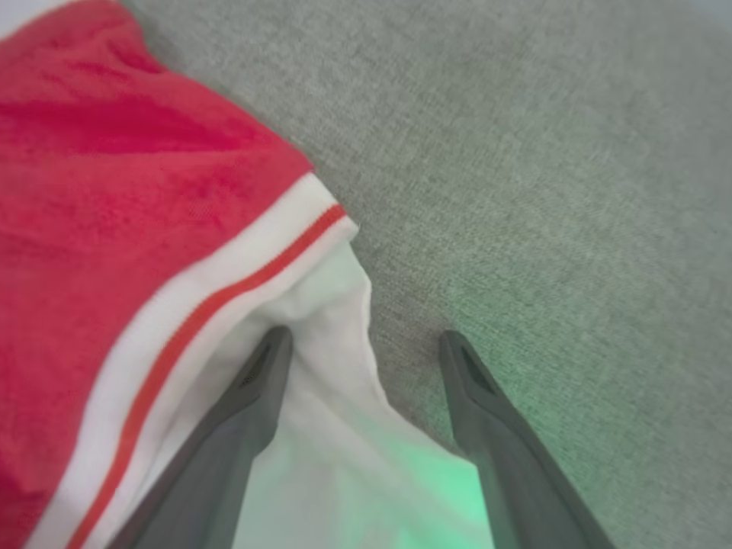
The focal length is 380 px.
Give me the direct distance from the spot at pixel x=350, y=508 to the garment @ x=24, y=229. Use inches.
3.9
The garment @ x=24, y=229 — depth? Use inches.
3.1
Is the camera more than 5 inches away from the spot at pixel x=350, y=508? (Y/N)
N
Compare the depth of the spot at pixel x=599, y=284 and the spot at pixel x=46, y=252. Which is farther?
spot at pixel x=599, y=284
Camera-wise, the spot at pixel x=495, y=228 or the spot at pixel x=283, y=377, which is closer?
spot at pixel x=283, y=377
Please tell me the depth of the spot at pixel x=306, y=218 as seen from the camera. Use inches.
3.6
